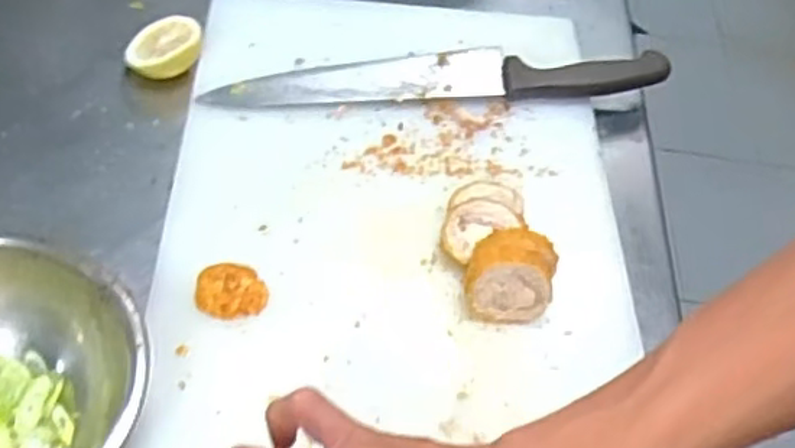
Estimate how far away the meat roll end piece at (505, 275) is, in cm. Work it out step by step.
Edges: (463, 274), (555, 274)
Real size ≈ 5.7 cm
Size in the image = 555 - 463 = 92 px
Focal length ≈ 840 px
Distance from the camera = focal length · real size / size in the image = 840 · 5.7 / 92 = 52.0 cm
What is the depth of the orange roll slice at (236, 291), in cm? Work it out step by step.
Edges: (194, 293), (269, 293)
Real size ≈ 4.6 cm
Size in the image = 269 - 194 = 75 px
Distance from the camera = focal length · real size / size in the image = 840 · 4.6 / 75 = 51.5 cm
